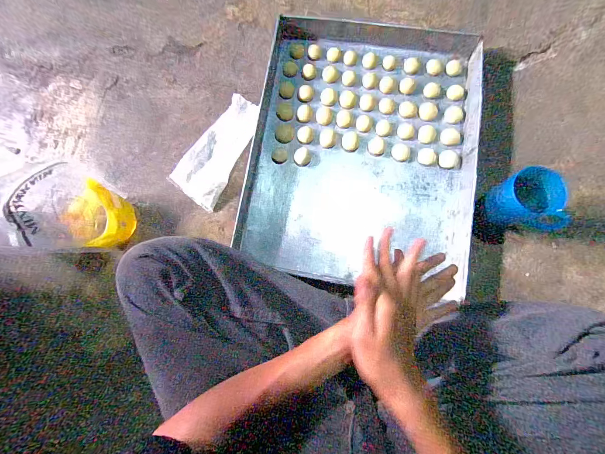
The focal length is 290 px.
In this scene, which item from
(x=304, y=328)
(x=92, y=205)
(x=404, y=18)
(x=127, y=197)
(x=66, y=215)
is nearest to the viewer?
(x=304, y=328)

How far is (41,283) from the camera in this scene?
0.41 metres

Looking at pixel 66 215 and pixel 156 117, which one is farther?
pixel 156 117

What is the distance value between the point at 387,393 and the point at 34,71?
3.018 feet

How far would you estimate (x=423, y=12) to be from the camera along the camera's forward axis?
0.62m

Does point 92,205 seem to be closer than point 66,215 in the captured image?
No

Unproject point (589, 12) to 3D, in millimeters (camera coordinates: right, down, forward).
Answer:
(600, -448, 600)

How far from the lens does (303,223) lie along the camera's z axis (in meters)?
0.57

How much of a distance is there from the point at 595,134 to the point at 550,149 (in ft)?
0.25

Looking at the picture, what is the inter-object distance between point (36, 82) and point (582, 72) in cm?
115.9

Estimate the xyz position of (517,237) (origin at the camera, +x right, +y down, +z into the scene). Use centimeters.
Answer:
(40.3, 1.9, 53.7)

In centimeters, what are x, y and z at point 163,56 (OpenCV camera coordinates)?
(-30.0, -36.9, 61.9)

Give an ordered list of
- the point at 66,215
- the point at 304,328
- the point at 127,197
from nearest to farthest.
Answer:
the point at 304,328 → the point at 66,215 → the point at 127,197

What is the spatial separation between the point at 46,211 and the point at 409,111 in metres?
0.65

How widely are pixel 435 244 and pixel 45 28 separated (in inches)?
37.46

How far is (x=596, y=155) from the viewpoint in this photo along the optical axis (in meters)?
0.55

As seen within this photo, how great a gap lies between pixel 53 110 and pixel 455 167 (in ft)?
2.78

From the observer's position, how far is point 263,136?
577mm

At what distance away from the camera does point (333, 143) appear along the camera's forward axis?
584mm

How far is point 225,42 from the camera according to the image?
0.62 meters

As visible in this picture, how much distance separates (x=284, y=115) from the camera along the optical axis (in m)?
0.58

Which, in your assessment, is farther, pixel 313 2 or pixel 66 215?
pixel 313 2

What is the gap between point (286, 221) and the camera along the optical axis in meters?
0.57
